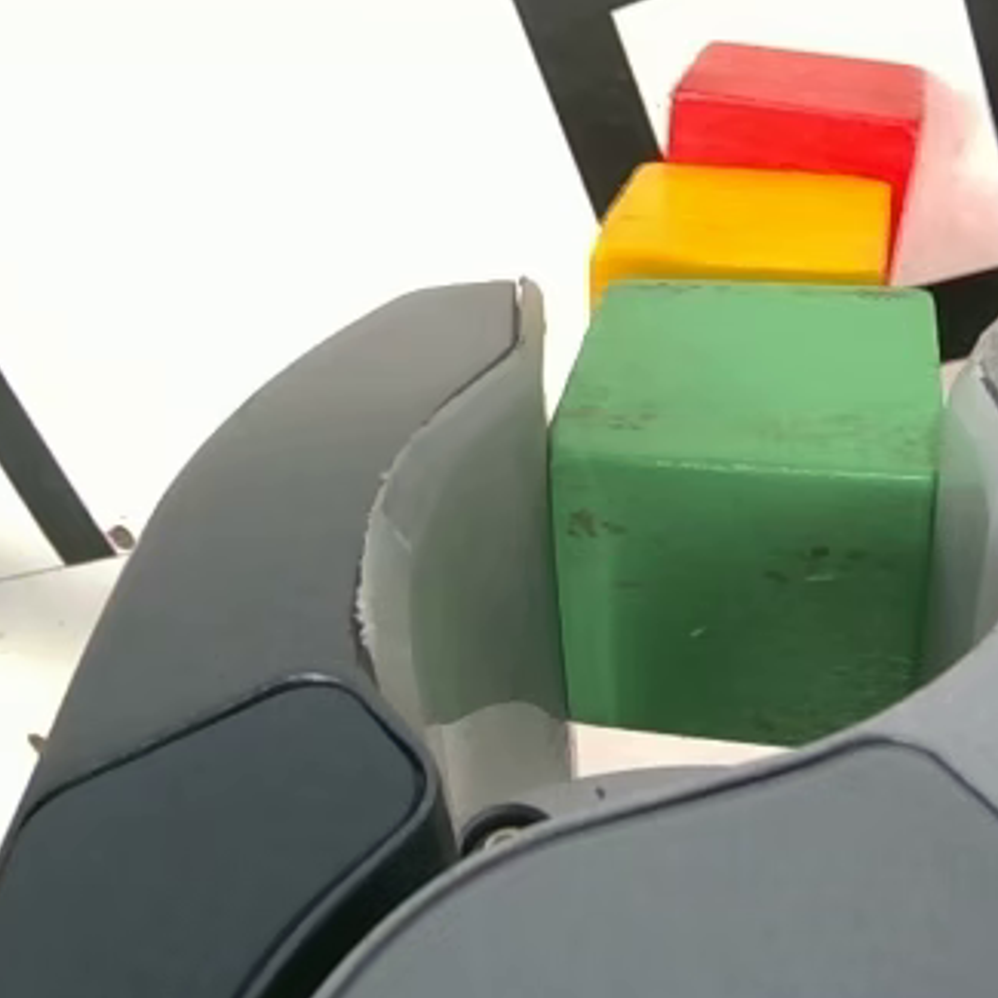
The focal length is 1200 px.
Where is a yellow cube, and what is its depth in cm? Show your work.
Position in the image: (686, 222)
Opposite edges: (599, 234), (887, 216)
Size in the image = √((887 − 599)² + (234 − 216)²) = 289 px
Physical size ≈ 4.3 cm
Distance from the camera = focal length × physical size / size in the image = 1200 × 4.3 / 289 = 17.9 cm
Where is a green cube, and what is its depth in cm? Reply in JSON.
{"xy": [686, 563], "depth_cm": 11.0}
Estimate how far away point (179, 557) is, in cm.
8.5
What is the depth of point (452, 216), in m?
0.259
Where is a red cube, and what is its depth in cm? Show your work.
Position in the image: (753, 109)
Opposite edges: (673, 107), (913, 161)
Size in the image = √((913 − 673)² + (161 − 107)²) = 246 px
Physical size ≈ 3.9 cm
Distance from the camera = focal length × physical size / size in the image = 1200 × 3.9 / 246 = 19.0 cm
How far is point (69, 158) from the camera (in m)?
0.279
